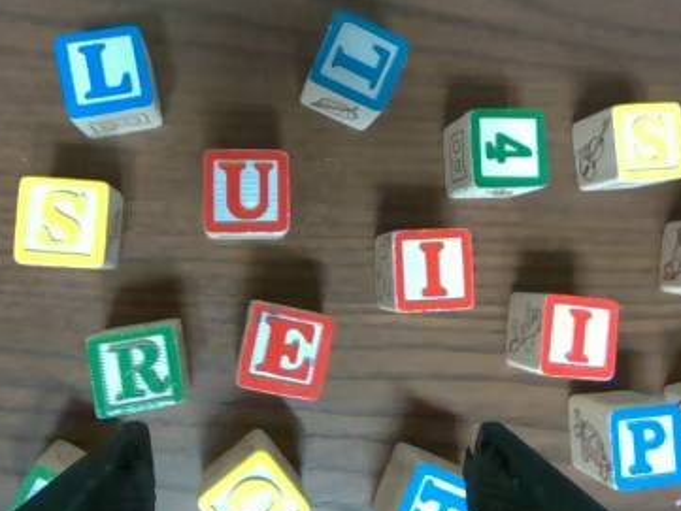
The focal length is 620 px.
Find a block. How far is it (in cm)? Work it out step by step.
Position in the image: (363, 51)
Edges: (317, 55), (393, 89)
Apparent size = sqrt((393 - 317)**2 + (89 - 55)**2) = 83 px
True size ~ 3.0 cm
Distance from the camera = focal length * true size / apparent size = 620 * 3.0 / 83 = 22.4 cm
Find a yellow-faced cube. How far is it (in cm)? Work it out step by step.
Position in the image: (68, 210)
Edges: (65, 265), (71, 179)
Apparent size = sqrt((71 - 65)**2 + (265 - 179)**2) = 86 px
True size ~ 3.0 cm
Distance from the camera = focal length * true size / apparent size = 620 * 3.0 / 86 = 21.6 cm
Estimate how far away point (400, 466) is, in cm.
23.3
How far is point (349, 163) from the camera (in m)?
0.253
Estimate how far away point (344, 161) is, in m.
0.253
